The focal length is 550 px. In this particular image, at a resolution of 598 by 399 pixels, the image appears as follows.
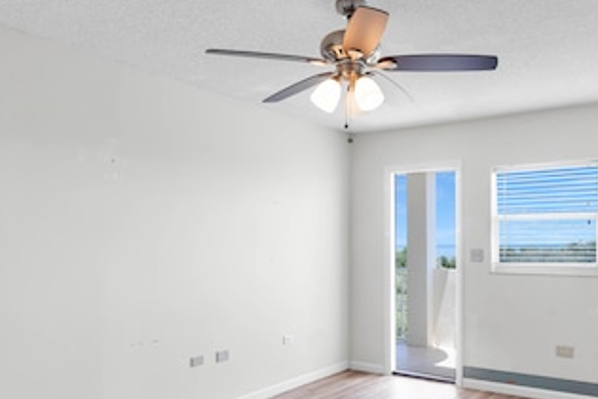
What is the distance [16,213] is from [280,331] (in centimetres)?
254

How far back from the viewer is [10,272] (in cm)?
326

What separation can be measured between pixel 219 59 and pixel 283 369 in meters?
2.85

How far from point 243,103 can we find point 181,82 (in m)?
0.68

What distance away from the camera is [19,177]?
3351 mm

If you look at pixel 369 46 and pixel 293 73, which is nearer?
pixel 369 46

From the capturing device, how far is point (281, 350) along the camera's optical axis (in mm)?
5086

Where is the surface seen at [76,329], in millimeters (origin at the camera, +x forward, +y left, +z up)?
(3539, 1375, -825)

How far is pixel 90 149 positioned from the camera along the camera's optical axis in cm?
371

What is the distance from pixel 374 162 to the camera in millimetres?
5938

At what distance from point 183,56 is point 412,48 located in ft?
4.83

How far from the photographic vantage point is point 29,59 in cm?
343

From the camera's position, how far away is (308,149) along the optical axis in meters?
5.56

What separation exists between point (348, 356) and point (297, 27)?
3.90m

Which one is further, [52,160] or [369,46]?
[52,160]

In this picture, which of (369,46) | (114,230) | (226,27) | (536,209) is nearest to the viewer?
(369,46)

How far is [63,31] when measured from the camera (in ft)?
11.1

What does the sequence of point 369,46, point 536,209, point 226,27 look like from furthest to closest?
point 536,209
point 226,27
point 369,46

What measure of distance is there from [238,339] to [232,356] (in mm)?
148

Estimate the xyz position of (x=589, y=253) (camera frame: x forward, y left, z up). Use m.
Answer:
(4.65, -2.56, -0.48)

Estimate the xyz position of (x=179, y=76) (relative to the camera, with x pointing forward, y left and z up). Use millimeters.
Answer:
(4203, 851, 874)

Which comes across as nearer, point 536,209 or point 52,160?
point 52,160

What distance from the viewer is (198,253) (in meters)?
4.36
